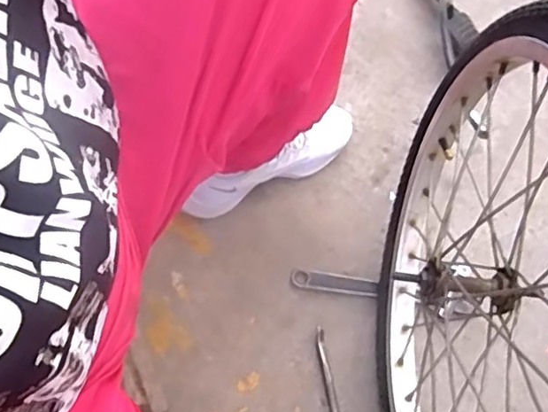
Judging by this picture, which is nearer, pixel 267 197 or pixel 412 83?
pixel 267 197

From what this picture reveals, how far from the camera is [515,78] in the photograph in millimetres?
906

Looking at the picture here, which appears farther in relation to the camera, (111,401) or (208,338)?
(208,338)

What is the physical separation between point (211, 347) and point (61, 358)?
1.619ft

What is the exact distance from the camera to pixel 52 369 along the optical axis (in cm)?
22.9

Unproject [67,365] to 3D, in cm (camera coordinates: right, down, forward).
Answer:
(-8.6, 6.7, 24.3)

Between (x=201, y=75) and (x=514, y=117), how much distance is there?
2.127 feet

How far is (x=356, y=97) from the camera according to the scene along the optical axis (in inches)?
35.28

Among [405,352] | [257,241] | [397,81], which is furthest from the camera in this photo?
[397,81]

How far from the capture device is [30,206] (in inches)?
8.38

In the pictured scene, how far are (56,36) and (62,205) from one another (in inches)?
3.19

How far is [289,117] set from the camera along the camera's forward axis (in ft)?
1.980

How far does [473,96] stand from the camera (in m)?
0.587

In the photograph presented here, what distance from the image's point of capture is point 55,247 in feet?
0.740

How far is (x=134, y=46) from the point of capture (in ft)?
1.379

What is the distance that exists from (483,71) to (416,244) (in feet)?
0.781

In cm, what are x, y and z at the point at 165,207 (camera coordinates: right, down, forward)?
(-9.2, 0.2, 50.0)

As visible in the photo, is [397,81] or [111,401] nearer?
[111,401]

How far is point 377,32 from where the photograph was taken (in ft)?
3.132

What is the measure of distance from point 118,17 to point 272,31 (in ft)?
0.352

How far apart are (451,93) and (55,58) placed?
1.445 feet

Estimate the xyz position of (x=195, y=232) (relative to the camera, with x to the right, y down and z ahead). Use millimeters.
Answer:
(-105, 36, 779)

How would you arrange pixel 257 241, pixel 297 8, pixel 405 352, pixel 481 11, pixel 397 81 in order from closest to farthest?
pixel 297 8 → pixel 405 352 → pixel 257 241 → pixel 397 81 → pixel 481 11
